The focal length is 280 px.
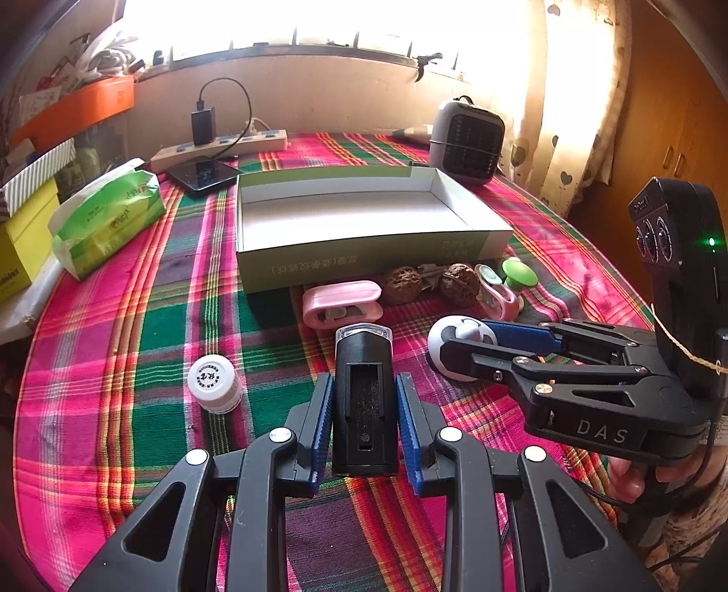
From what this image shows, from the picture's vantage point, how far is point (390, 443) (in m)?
0.095

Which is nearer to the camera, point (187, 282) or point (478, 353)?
point (478, 353)

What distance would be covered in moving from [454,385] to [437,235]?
112 millimetres

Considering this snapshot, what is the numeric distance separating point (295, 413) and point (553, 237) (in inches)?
16.00

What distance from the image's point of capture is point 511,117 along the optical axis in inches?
18.62

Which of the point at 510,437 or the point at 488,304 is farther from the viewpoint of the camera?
the point at 488,304

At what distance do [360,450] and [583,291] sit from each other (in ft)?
0.992

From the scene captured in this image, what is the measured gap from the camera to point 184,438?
0.370 feet

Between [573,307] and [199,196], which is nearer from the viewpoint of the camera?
[573,307]

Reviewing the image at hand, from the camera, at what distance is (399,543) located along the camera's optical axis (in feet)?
0.310

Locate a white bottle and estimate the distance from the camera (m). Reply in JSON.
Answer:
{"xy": [214, 383], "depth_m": 0.119}

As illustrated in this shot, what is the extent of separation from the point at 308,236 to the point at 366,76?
540mm

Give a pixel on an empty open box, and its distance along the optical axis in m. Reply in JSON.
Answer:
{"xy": [364, 260], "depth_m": 0.196}

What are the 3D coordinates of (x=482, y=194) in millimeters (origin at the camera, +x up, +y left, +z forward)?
(182, -189, 388)

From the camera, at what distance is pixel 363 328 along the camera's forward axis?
0.410 ft

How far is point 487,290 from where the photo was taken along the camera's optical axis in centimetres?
19.5

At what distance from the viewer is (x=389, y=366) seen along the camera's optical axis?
115mm

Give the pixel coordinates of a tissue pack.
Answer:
(105, 214)

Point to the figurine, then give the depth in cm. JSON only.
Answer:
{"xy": [455, 328], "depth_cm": 16.1}

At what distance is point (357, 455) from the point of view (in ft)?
0.300

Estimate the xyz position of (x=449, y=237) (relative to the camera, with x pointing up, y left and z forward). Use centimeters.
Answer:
(5.7, -6.8, 21.0)
